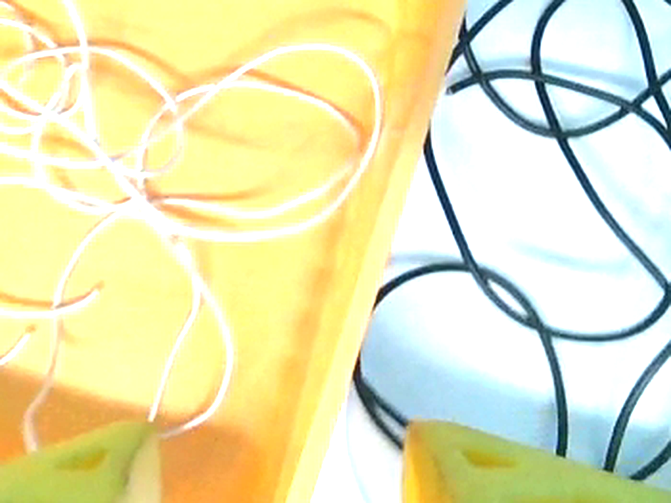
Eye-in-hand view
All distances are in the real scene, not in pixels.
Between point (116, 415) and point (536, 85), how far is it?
Roughly 180mm in a straight line.
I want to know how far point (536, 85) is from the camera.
261mm, roughly.
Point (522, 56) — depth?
Estimated at 263mm.
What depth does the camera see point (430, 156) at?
Estimated at 242mm.
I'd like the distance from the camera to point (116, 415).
248mm, roughly.
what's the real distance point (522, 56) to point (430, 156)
They're about 56mm apart.
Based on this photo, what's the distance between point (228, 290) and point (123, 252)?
My estimate is 37mm.
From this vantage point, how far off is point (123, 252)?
The depth is 247mm.
